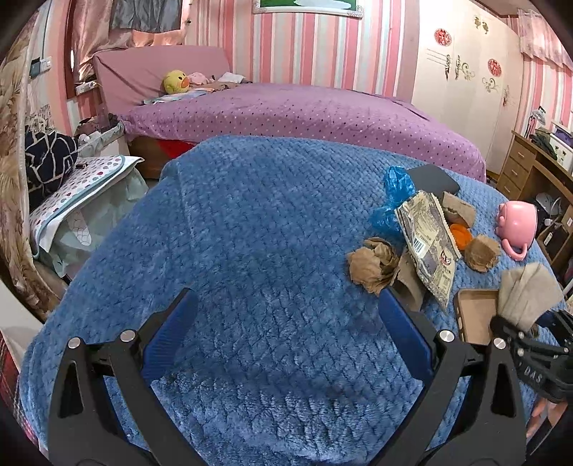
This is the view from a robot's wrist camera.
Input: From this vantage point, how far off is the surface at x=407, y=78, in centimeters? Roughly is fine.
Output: about 177 cm
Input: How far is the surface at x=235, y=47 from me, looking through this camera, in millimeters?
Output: about 2119 mm
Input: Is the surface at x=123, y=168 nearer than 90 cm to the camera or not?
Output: yes
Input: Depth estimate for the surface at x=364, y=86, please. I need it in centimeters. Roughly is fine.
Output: about 222 cm
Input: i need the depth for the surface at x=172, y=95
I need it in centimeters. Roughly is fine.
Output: about 124 cm
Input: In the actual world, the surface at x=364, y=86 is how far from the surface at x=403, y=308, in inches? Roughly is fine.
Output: about 115 in
